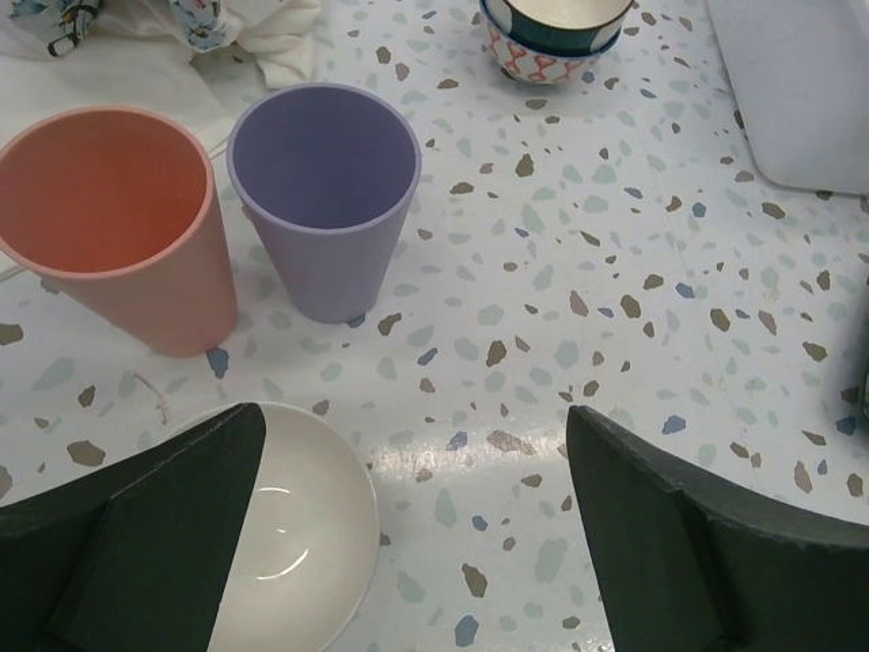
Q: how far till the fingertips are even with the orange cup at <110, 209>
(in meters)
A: Roughly 0.146 meters.
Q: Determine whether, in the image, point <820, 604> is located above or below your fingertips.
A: Point <820, 604> appears below the fingertips in the image.
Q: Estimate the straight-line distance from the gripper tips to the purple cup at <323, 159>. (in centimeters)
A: About 19.2 centimeters straight-line.
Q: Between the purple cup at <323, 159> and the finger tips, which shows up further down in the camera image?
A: In the camera image, the finger tips appear further down.
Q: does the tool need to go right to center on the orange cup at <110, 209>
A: no
